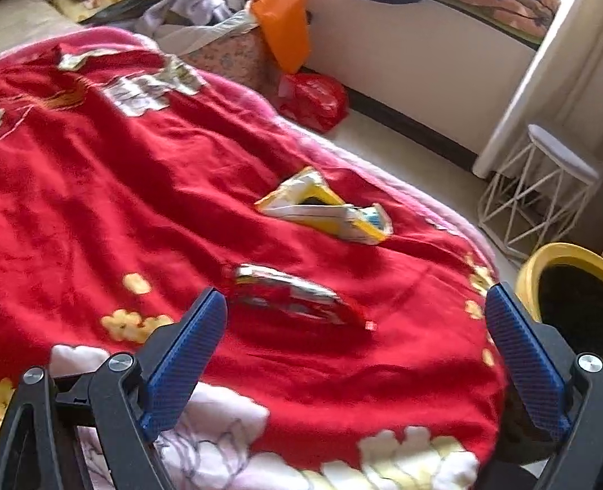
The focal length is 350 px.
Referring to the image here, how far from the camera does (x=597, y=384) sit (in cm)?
5.3

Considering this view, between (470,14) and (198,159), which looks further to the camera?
(470,14)

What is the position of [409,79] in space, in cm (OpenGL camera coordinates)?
(45.9, 71.7, -133.4)

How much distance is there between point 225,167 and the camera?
1.016ft

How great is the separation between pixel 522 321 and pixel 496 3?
4.631 feet

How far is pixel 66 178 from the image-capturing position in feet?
0.84

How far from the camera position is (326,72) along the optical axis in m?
1.53

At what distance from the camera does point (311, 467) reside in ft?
0.56

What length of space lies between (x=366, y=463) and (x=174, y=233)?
8.13 inches

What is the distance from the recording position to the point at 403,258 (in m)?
0.30

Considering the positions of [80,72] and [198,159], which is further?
[80,72]

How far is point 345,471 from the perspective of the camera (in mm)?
172

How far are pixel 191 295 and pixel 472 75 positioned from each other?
140.0cm

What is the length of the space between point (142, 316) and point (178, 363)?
5.44 inches

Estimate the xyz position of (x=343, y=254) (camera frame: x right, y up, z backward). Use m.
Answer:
(0.034, -0.008, -0.286)

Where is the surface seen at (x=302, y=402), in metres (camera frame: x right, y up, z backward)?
(-0.002, -0.095, -0.195)

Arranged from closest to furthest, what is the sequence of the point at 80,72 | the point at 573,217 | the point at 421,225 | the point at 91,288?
the point at 91,288, the point at 421,225, the point at 80,72, the point at 573,217

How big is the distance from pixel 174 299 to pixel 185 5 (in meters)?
1.31

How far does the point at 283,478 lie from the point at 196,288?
0.444 feet

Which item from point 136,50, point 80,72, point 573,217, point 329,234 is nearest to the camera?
point 329,234

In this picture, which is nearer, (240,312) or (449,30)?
(240,312)

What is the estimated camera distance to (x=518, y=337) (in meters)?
0.08

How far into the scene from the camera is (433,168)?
4.491ft
